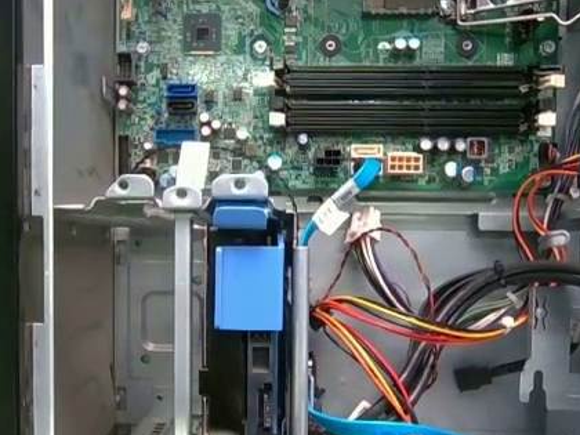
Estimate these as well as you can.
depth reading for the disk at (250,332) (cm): 17
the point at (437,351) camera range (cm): 27
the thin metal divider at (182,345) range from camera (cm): 17
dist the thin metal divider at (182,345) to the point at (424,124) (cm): 20
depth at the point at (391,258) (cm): 33
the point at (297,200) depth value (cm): 33
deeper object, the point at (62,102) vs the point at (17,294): point at (62,102)
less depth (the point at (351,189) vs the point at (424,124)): point at (351,189)
